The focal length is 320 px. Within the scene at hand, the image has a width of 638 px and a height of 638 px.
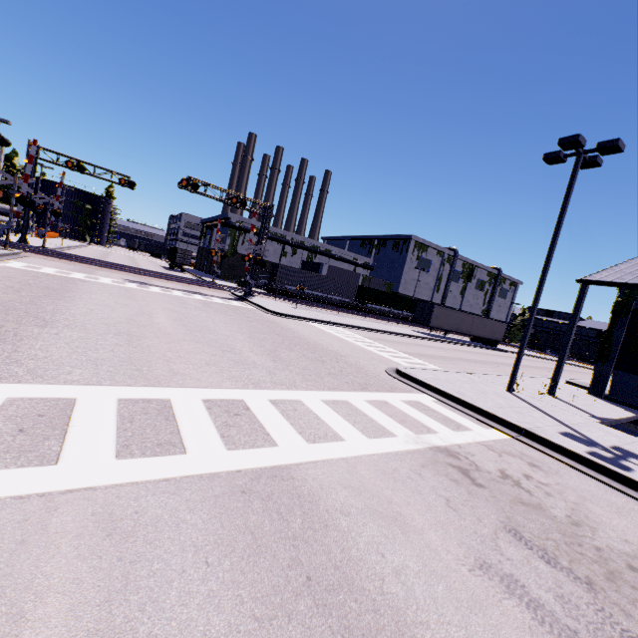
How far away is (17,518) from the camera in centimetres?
287

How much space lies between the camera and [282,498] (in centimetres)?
395

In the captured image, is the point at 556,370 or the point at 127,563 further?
the point at 556,370

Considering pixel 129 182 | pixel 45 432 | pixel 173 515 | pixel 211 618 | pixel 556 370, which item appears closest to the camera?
pixel 211 618

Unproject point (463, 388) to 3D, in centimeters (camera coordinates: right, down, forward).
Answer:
(531, 256, 1177)

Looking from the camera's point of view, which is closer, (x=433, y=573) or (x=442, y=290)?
(x=433, y=573)

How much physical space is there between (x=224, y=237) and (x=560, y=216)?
5011 centimetres

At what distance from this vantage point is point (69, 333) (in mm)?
8273

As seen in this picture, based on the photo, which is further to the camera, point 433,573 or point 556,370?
point 556,370

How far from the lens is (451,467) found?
5871 millimetres

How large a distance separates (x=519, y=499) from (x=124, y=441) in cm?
620

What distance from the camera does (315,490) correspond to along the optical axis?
14.0ft

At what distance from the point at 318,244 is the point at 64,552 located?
59.2 m

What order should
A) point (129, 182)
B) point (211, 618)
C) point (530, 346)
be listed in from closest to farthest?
point (211, 618) < point (129, 182) < point (530, 346)

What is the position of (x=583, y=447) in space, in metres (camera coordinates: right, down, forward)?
(6.71, 3.25, 8.09)

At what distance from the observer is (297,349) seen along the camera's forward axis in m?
13.0

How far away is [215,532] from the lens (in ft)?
10.6

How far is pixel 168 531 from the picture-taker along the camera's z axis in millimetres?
3105

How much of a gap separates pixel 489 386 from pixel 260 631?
1345 cm

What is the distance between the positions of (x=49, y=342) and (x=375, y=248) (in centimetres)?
6452

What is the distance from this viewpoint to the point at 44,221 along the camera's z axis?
242ft

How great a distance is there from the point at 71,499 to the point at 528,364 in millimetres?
37666

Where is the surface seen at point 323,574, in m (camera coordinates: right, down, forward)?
(0.04, 2.44, 3.04)
